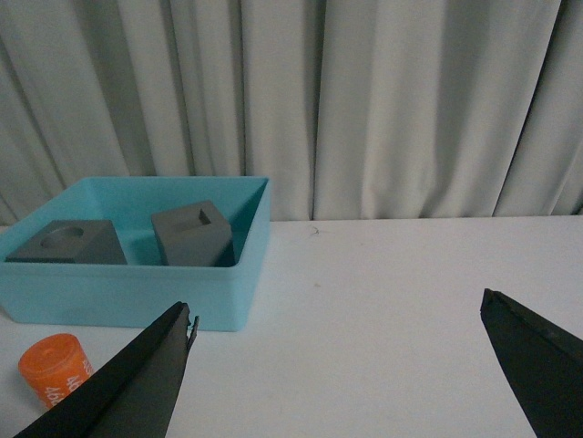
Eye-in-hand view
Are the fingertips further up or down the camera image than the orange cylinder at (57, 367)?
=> Up
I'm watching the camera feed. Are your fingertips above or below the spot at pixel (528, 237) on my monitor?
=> Below
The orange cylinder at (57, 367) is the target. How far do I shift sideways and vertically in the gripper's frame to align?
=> Left by 20.7cm, then down by 18.9cm
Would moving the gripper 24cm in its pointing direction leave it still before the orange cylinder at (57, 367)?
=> No
